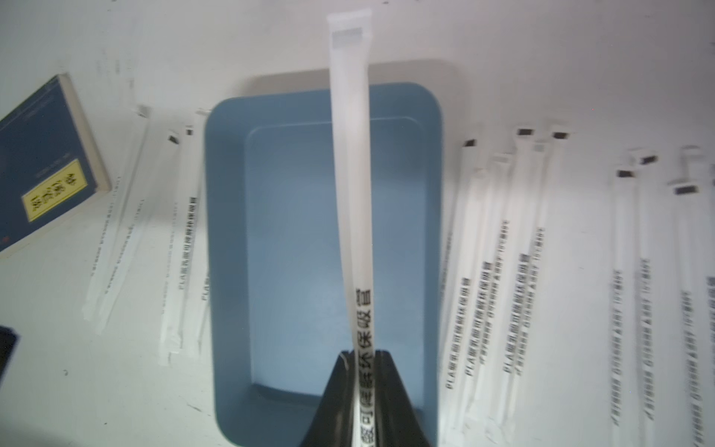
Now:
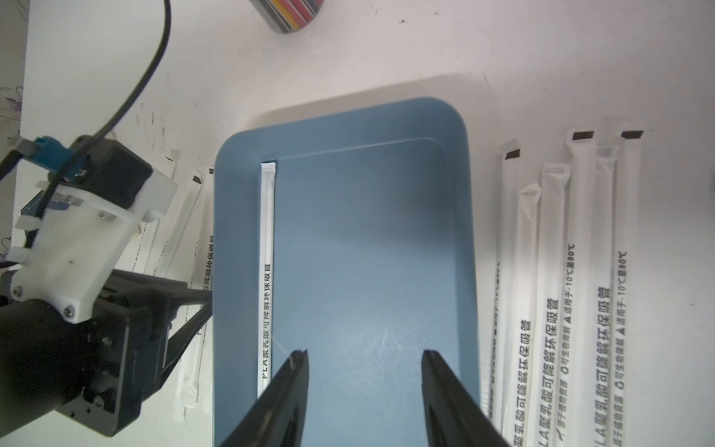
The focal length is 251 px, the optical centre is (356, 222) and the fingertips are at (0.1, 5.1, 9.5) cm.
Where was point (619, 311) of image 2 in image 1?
[533, 272]
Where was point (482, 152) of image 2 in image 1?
[451, 136]
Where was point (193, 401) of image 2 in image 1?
[177, 347]
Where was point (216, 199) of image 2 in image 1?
[205, 163]
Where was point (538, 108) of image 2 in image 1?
[495, 104]
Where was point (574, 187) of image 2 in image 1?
[514, 175]
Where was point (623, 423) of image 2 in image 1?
[525, 350]
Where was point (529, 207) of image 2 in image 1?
[478, 188]
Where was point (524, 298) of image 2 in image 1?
[467, 260]
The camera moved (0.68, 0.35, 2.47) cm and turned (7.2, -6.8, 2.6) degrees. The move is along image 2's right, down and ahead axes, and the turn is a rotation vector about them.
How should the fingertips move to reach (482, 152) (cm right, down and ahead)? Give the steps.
Same point in image 1: (451, 136)
Lens distortion: small, but non-square pixels can throw off triangulation
Depth ~ 17.4 cm
Right of the camera ~ 8.7 cm
Down from the camera ~ -4.5 cm
From the fingertips = (right, down, depth) - fingertips = (8.7, -4.5, 17.4) - (0.1, 5.1, 9.5) = (8.6, -9.6, 7.9) cm
If I closed now, would that point be between the fingertips? no
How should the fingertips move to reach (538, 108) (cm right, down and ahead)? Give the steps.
Same point in image 1: (495, 104)
Lens distortion: small
Corrected for the turn = (495, 104) rotated by (-7.2, 6.8, -2.6) degrees = (523, 127)
Parallax in y = 127 - 108 = 19 px
Pixels from centre = 127 - 222 = -95 px
Depth = (focal length * move down - pixels from centre * move ahead) / parallax = (251 * 0.35 - (-95) * 2.47) / 19 = (87.85 - (-234.65)) / 19 = 322.5 / 19 = 17.0 cm
Right of the camera ~ 12.4 cm
Down from the camera ~ -7.2 cm
From the fingertips = (right, down, depth) - fingertips = (12.4, -7.2, 17.0) - (0.1, 5.1, 9.5) = (12.3, -12.3, 7.5) cm
If I closed now, would that point be between the fingertips? no
